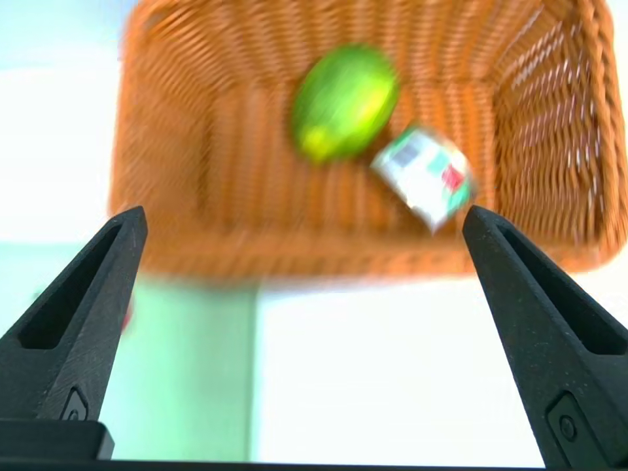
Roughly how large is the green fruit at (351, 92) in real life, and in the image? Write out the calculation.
Physical size ≈ 8.1 cm
Edge pixels: (304, 153), (382, 54)
Apparent size = √((382 − 304)² + (153 − 54)²) = 126 px
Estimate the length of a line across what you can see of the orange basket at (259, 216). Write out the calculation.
Physical size ≈ 29.2 cm
Edge pixels: (116, 140), (623, 140)
Apparent size = 623 − 116 = 507 px
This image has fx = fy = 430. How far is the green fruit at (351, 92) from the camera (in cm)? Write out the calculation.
Depth = focal length × physical size ÷ apparent size = 430 × 8.1 ÷ 126 = 27.6 cm
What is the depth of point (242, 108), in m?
0.351
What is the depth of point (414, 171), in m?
0.257
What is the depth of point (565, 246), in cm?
23.0
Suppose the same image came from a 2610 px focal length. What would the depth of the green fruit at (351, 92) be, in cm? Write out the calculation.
Depth = focal length × physical size ÷ apparent size = 2610 × 8.1 ÷ 126 = 167.8 cm
